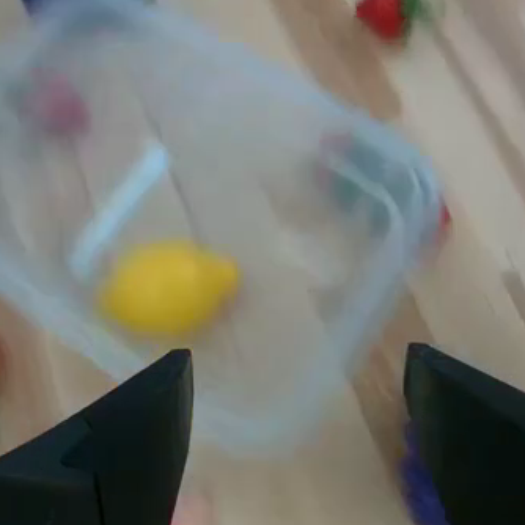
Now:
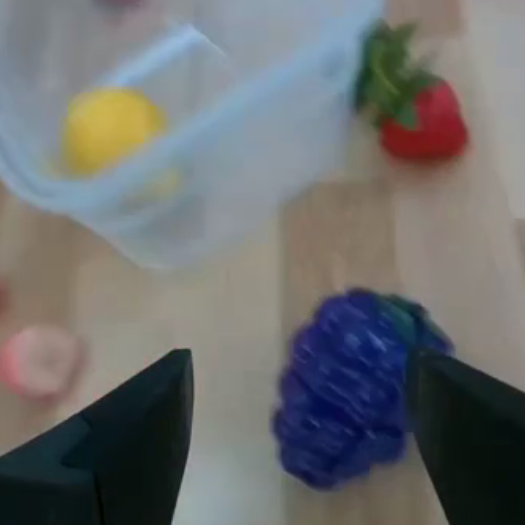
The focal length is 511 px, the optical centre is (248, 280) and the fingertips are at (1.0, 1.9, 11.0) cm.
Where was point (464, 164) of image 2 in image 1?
[451, 237]
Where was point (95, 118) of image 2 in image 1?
[137, 284]
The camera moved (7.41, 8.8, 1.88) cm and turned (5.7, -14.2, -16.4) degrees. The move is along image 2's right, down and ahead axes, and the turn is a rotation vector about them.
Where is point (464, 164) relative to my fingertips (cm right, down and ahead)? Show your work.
In image 1: (451, 237)
Lens distortion: small
Without the rotation = (451, 237) rotated by (-5.7, 14.2, 16.4) degrees = (613, 373)
Shift in y = 373 - 164 = 209 px
Pixels from centre = 373 - 280 = 93 px
Depth = (focal length * move down - pixels from centre * move ahead) / shift = (511 * 8.8 - 93 * 1.88) / 209 = (4496.8 - 174.84) / 209 = 4321.96 / 209 = 20.7 cm
Right of the camera = (x - centre x) * depth / focal length = (464 - 248) * 20.7 / 511 = 8.7 cm
Down from the camera = (y - centre y) * depth / focal length = (164 - 280) * 20.7 / 511 = -4.7 cm
From the fingertips = (right, down, depth) - fingertips = (8.7, -4.7, 20.7) - (1.0, 1.9, 11.0) = (7.7, -6.6, 9.7) cm
Between the fingers? no
